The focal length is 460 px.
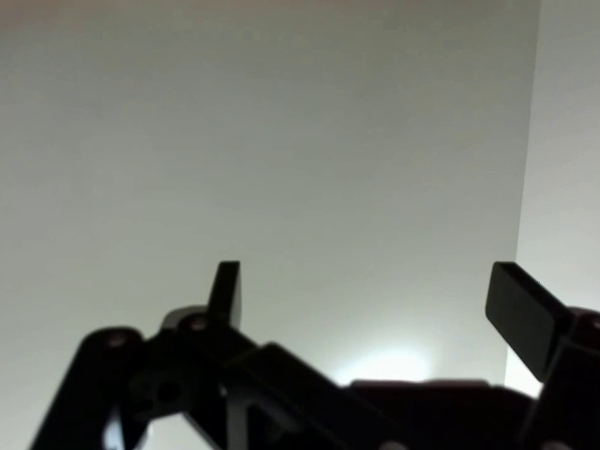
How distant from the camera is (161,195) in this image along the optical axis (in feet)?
3.252

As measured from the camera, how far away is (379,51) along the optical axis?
3.480 ft

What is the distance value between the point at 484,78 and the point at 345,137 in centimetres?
39.2

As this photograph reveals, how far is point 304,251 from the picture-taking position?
1.150 meters

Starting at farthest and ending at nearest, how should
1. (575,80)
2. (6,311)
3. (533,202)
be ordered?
(533,202), (575,80), (6,311)

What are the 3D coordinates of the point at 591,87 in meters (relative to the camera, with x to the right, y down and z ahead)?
(0.683, -0.322, 1.115)

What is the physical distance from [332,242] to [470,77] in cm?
53.3

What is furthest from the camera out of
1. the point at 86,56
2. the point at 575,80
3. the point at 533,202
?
the point at 533,202

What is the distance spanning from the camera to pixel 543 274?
1.276 metres

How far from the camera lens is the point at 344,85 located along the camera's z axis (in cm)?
105.8

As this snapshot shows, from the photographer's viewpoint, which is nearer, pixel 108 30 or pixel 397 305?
pixel 108 30

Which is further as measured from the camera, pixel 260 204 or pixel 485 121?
pixel 485 121

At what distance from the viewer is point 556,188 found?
1.217m

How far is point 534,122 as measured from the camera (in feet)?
4.069

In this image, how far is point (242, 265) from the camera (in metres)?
1.108

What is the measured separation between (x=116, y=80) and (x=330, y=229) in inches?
23.30

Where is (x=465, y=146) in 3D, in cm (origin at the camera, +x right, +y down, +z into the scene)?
(42.7, -20.3, 120.9)

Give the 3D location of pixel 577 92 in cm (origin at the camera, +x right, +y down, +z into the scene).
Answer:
(66.6, -31.8, 113.9)

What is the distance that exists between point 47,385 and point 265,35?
934 millimetres

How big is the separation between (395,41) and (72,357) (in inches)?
41.09

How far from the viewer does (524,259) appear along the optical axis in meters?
1.317

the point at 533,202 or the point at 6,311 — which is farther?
the point at 533,202

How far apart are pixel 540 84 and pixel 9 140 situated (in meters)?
1.240
